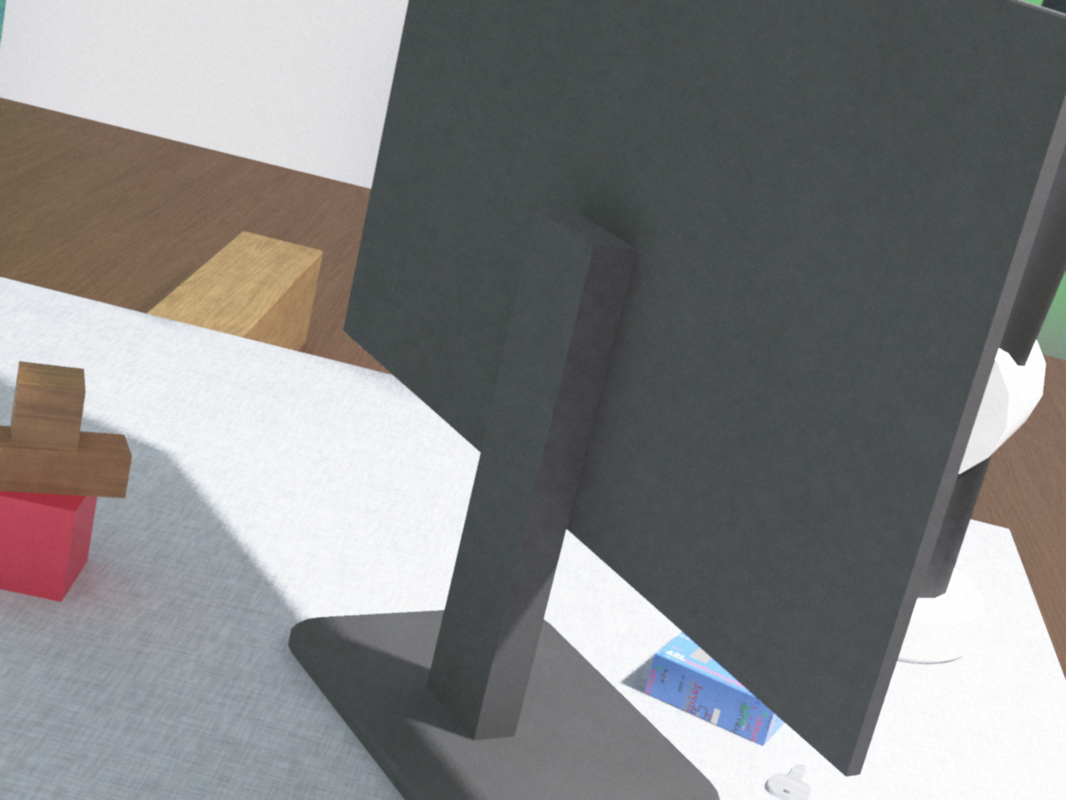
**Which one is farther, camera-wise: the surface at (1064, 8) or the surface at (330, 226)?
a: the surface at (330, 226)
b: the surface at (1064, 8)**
a: the surface at (330, 226)

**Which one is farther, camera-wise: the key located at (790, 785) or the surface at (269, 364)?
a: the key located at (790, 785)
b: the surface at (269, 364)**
b: the surface at (269, 364)

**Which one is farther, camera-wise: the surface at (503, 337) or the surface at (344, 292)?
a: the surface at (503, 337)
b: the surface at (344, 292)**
b: the surface at (344, 292)

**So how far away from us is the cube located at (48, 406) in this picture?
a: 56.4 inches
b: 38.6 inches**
b: 38.6 inches

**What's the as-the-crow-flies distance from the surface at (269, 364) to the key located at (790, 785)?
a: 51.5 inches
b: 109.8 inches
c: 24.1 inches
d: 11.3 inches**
c: 24.1 inches

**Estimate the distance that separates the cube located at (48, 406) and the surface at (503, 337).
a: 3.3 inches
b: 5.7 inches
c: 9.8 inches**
c: 9.8 inches

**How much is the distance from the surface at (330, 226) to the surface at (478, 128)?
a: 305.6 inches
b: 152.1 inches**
b: 152.1 inches

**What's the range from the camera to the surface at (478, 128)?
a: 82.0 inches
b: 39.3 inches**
b: 39.3 inches

